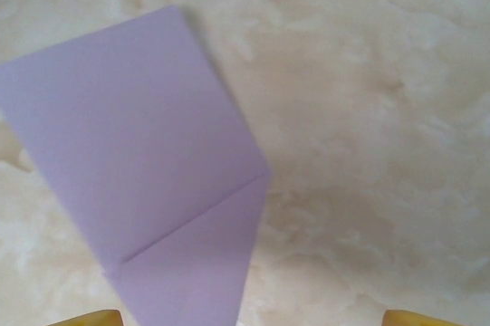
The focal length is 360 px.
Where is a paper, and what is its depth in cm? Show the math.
Location: (120, 110)
Opposite edges: (89, 245), (253, 141)
Apparent span = √((253 − 89)² + (245 − 141)²) = 194 px
Real span ≈ 9.7 cm
Depth = focal length × real span / apparent span = 360 × 9.7 / 194 = 18.0 cm
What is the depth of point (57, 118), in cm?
16.0
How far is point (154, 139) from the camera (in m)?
0.18
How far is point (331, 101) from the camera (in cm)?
19.6
